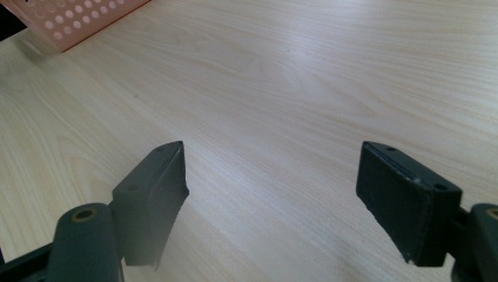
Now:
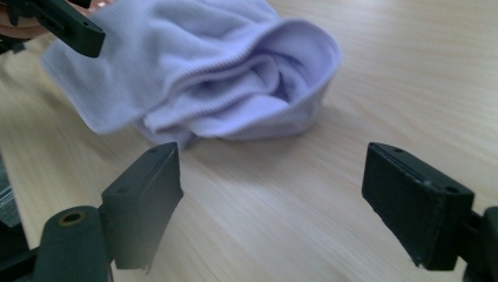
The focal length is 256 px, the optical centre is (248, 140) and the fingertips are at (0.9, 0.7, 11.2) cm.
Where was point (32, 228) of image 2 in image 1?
[7, 233]
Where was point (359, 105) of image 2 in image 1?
[326, 82]
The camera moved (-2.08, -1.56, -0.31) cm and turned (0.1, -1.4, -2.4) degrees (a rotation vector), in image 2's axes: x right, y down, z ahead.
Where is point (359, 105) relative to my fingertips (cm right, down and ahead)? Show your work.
Same point in image 1: (326, 82)
Lens distortion: small
Without the rotation = (326, 82) rotated by (-0.1, 1.4, 2.4) degrees = (335, 85)
Parallax in x = 335 − 359 = -24 px
Pixels from centre = 335 − 248 = 87 px
Depth = (focal length × move right − pixels from centre × move ahead) / parallax = (256 × (-2.08) − 87 × (-0.31)) / (-24) = (-532.48 − (-26.97)) / (-24) = -505.51 / (-24) = 21.1 cm
Right of the camera = (x − centre x) × depth / focal length = (359 − 248) × 21.1 / 256 = 9.1 cm
Down from the camera = (y − centre y) × depth / focal length = (105 − 140) × 21.1 / 256 = -2.9 cm
From the fingertips = (right, down, depth) − fingertips = (9.1, -2.9, 21.1) − (0.9, 0.7, 11.2) = (8.2, -3.6, 9.9) cm
Between the fingers? no
